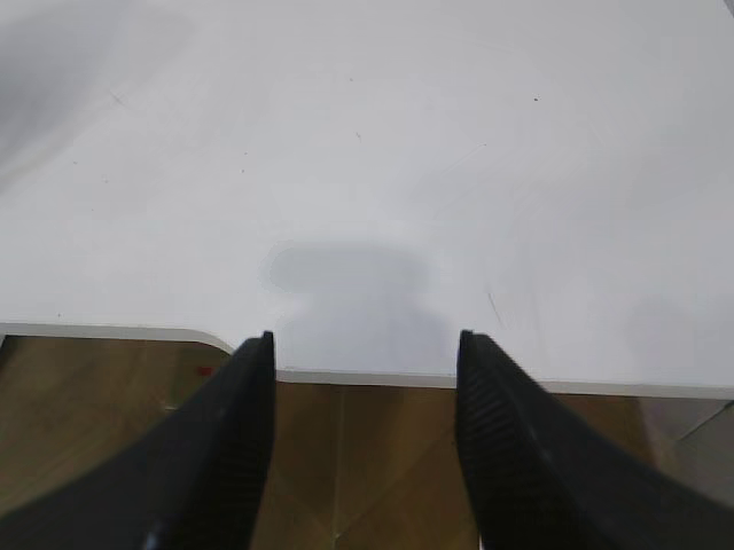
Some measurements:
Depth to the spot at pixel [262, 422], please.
0.10 m.

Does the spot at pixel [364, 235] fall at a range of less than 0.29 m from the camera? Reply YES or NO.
NO.

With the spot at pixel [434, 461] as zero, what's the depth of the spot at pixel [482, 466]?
-1.03 m.

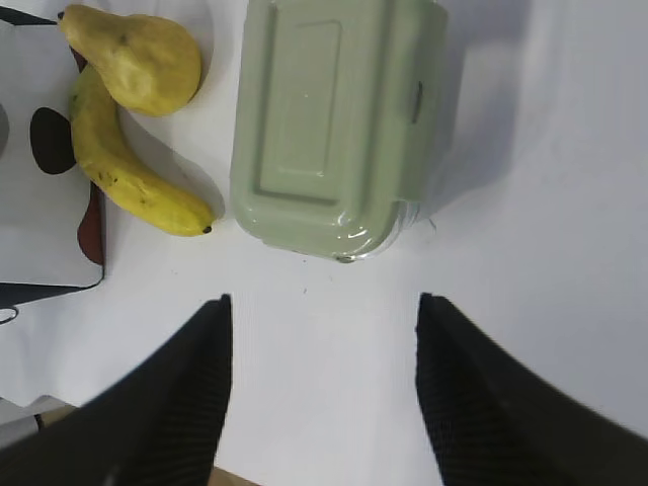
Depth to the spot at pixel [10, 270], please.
0.38 m.

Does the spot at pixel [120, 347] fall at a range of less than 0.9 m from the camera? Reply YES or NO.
YES.

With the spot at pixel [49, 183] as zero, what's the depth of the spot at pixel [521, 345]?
-0.16 m.

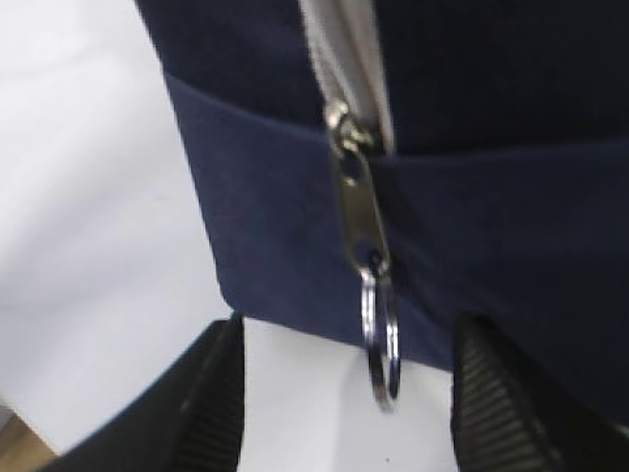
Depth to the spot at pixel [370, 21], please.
0.08 m.

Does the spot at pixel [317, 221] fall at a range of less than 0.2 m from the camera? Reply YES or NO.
YES.

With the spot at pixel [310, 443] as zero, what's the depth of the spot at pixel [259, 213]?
-0.03 m.

